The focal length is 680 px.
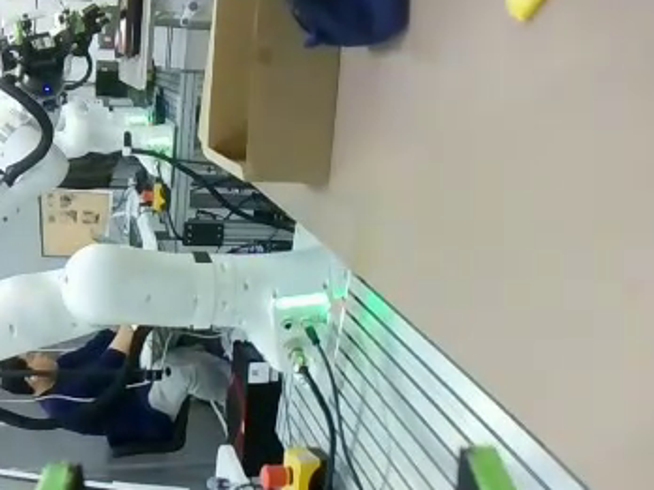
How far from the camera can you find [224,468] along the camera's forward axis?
1.192m

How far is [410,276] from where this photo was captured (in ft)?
1.663

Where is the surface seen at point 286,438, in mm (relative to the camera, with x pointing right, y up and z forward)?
(-69, -349, 1183)

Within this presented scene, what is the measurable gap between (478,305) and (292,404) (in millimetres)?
799

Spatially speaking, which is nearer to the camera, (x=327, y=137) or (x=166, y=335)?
(x=327, y=137)

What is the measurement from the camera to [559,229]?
13.92 inches

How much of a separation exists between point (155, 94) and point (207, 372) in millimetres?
1278

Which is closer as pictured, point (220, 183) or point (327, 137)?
point (327, 137)

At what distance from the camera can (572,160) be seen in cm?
34.2

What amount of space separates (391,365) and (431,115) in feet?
1.400

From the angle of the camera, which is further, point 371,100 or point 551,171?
point 371,100

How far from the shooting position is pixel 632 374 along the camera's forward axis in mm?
298

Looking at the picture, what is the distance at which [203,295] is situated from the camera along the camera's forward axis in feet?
3.072

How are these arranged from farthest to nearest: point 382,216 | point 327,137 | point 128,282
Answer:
1. point 128,282
2. point 327,137
3. point 382,216

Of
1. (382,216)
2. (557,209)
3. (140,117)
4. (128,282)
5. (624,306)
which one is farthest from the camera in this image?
(140,117)

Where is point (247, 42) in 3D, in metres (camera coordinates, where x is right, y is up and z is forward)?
(-0.090, 0.242, 0.776)

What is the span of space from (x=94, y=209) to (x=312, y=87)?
301.8cm

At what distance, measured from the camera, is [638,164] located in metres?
0.298

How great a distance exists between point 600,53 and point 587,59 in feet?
0.034

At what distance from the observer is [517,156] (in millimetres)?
386

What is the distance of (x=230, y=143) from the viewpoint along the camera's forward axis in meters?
0.799

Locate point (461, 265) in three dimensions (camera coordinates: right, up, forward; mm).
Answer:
(90, -13, 444)

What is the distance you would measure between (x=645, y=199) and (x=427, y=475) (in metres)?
0.521
